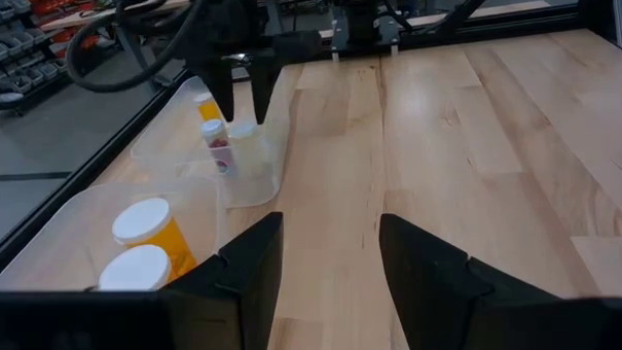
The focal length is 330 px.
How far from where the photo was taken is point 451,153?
36.8cm

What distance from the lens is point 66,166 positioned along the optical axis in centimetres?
229.3

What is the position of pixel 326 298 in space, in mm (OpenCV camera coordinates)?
(12, 98, 266)

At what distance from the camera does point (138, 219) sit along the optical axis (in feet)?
0.87

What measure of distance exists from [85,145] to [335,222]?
279.0cm

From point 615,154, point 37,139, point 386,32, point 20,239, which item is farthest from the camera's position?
point 37,139

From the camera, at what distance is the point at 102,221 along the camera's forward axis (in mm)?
367

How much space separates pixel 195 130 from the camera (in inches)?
20.18

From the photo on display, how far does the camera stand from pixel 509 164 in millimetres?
340

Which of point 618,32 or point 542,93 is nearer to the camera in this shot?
point 542,93

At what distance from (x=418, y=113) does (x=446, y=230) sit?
0.638 ft

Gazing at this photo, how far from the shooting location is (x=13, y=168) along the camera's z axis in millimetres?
2430

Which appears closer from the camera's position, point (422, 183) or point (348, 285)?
point (348, 285)

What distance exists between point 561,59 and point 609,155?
22.9 cm

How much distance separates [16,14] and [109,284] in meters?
4.46

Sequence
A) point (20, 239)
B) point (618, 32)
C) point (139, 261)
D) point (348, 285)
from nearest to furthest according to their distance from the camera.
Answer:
1. point (139, 261)
2. point (348, 285)
3. point (20, 239)
4. point (618, 32)

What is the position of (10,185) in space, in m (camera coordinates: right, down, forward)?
(-2.059, 0.074, 2.239)

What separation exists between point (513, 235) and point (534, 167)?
0.305 feet

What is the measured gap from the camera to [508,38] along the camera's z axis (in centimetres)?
56.6

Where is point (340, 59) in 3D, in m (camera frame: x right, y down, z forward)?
(0.056, -0.218, 0.627)

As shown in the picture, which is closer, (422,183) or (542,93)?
(422,183)

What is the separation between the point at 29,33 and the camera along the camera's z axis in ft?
11.01

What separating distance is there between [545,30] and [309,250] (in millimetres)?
560
